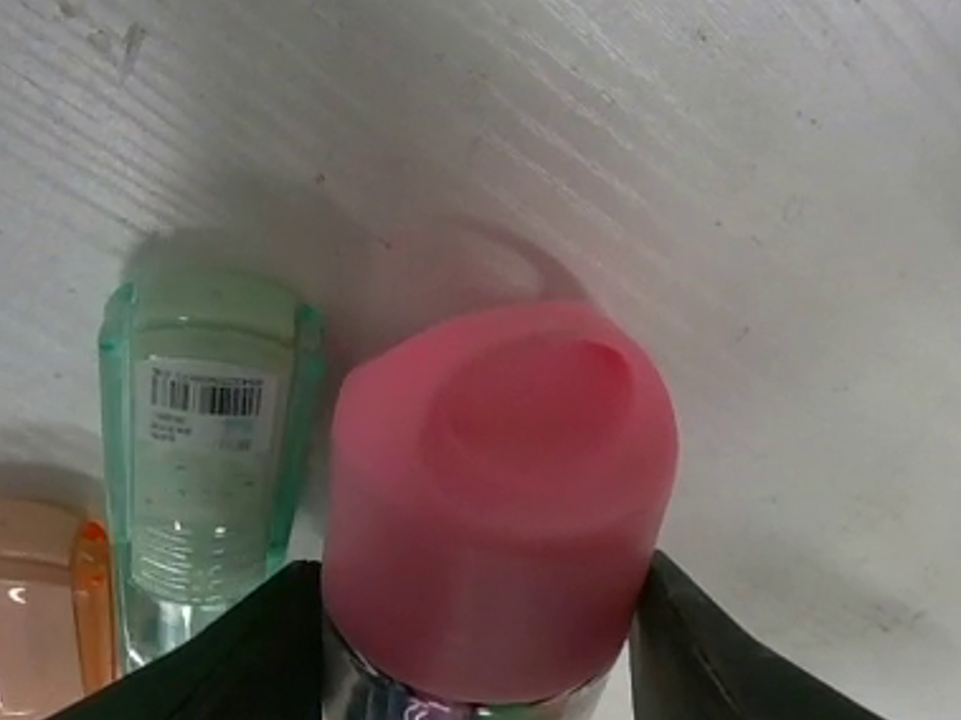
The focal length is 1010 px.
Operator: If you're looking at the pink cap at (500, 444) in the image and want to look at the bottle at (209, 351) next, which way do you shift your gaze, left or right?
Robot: left
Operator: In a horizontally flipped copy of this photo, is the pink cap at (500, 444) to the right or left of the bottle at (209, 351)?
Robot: left
